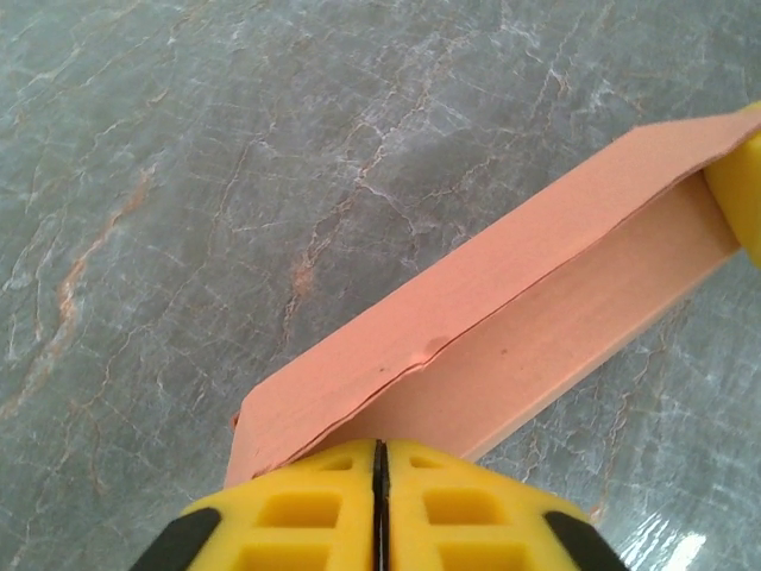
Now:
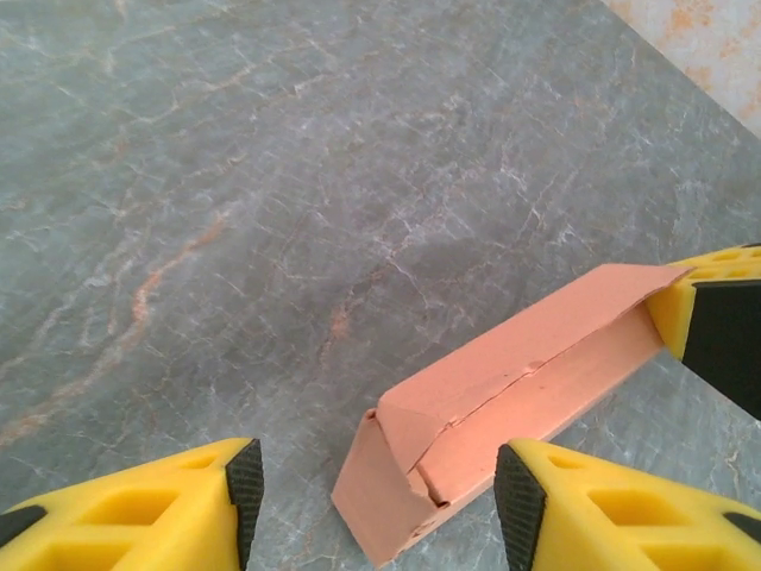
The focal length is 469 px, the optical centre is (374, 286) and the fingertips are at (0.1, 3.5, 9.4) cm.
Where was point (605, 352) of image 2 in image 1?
[627, 275]
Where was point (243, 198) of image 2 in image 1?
[170, 145]
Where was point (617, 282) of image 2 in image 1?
[645, 157]
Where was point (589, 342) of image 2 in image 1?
[592, 264]
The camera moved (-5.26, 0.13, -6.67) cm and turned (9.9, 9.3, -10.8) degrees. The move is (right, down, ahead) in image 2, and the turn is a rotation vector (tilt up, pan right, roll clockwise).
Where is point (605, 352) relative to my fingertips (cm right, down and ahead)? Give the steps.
Match in image 1: (627, 275)
Lens distortion: small
Without the rotation = (627, 275) rotated by (-9.9, -9.3, 10.8) degrees = (530, 393)
Disparity in x = 530 − 605 = -75 px
Pixels from centre = 530 − 374 = 156 px
Depth = (focal length × move right − pixels from centre × move ahead) ÷ disparity = (469 × (-5.26) − 156 × (-6.67)) ÷ (-75) = (-2466.94 − (-1040.52)) ÷ (-75) = -1426.42 ÷ (-75) = 19.0 cm
Right of the camera = (x − centre x) × depth ÷ focal length = (605 − 374) × 19.0 ÷ 469 = 9.4 cm
Down from the camera = (y − centre y) × depth ÷ focal length = (352 − 286) × 19.0 ÷ 469 = 2.7 cm
Offset = (right, down, depth) − fingertips = (9.4, 2.7, 19.0) − (0.1, 3.5, 9.4) = (9.3, -0.8, 9.6) cm
Between the fingers? no
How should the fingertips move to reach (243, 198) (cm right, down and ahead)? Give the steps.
Match in image 1: (170, 145)
Lens distortion: small
Without the rotation = (170, 145) rotated by (-9.9, -9.3, 10.8) degrees = (109, 178)
Disparity in x = 109 − 243 = -134 px
Pixels from centre = 109 − 374 = -265 px
Depth = (focal length × move right − pixels from centre × move ahead) ÷ disparity = (469 × (-5.26) − (-265) × (-6.67)) ÷ (-134) = (-2466.94 − 1767.55) ÷ (-134) = -4234.49 ÷ (-134) = 31.6 cm
Right of the camera = (x − centre x) × depth ÷ focal length = (243 − 374) × 31.6 ÷ 469 = -8.8 cm
Down from the camera = (y − centre y) × depth ÷ focal length = (198 − 286) × 31.6 ÷ 469 = -5.9 cm
Offset = (right, down, depth) − fingertips = (-8.8, -5.9, 31.6) − (0.1, 3.5, 9.4) = (-8.9, -9.4, 22.2) cm
Between the fingers? no
